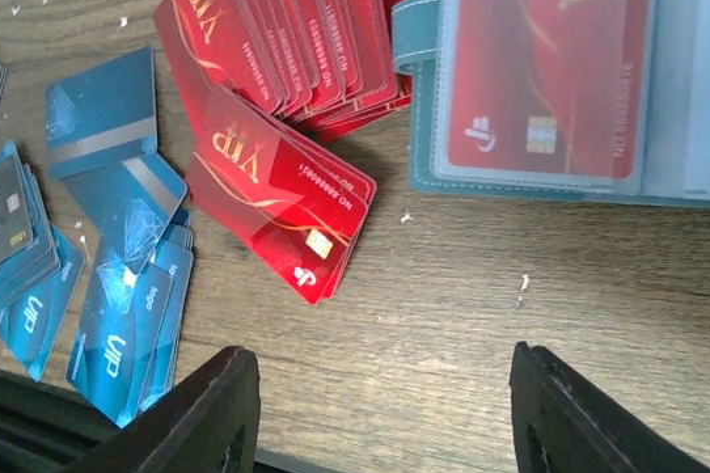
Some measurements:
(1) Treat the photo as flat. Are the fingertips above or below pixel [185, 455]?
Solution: Above.
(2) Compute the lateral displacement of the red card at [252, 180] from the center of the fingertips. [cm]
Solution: Left: 5.4 cm.
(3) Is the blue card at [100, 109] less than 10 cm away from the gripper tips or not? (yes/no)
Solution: No.
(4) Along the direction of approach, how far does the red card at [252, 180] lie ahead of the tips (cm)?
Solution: About 12.0 cm.
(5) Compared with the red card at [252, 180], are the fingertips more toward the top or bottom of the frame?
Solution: Bottom.
